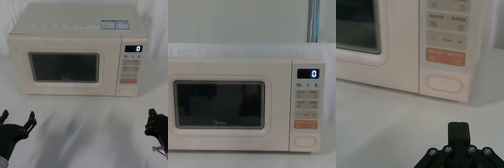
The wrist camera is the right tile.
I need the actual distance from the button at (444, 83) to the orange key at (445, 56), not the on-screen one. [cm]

Just about 4.6 cm.

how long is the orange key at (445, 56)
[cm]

Best guess, 5.8 cm.

